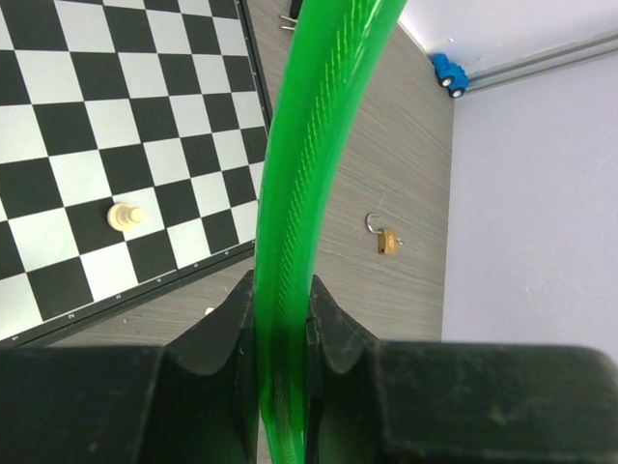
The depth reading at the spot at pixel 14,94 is 0.260 m.
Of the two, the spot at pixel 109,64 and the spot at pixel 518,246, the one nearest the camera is the spot at pixel 109,64.
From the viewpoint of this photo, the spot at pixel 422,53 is 0.771 m away.
